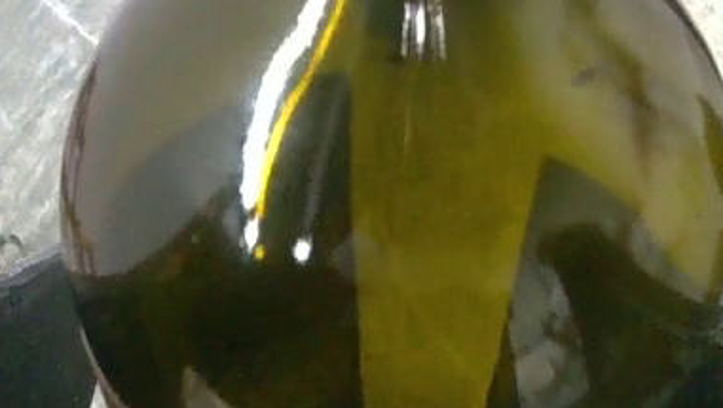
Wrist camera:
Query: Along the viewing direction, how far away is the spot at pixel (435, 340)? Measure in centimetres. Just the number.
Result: 8.1
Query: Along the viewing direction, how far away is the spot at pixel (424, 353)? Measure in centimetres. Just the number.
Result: 8.2
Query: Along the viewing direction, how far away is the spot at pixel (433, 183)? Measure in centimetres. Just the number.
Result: 7.6
